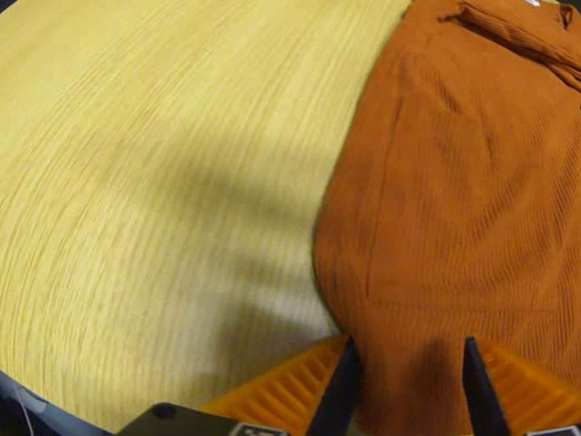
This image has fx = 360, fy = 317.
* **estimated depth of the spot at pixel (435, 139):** 192 mm
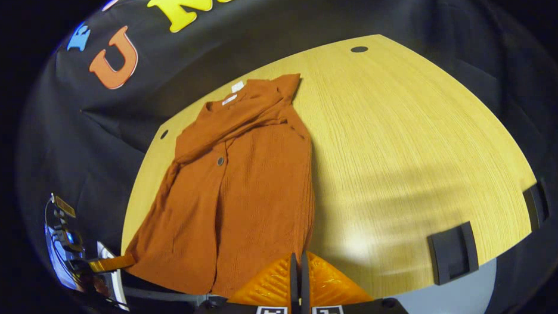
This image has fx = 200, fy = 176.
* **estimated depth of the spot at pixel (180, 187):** 425 mm
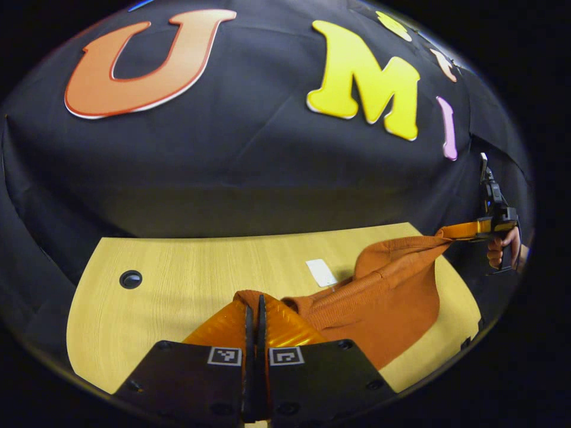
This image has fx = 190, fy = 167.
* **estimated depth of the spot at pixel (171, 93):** 195 mm
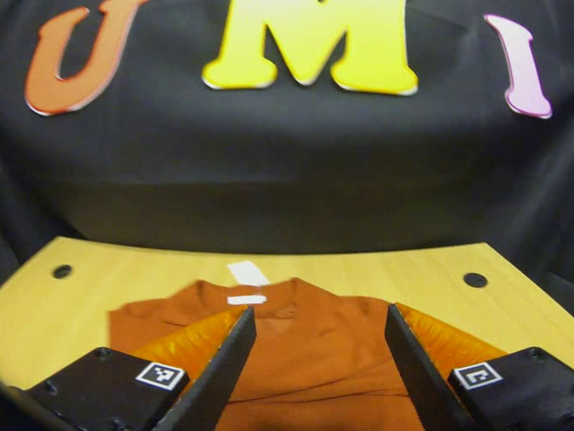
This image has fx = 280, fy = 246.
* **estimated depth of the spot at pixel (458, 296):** 407 mm
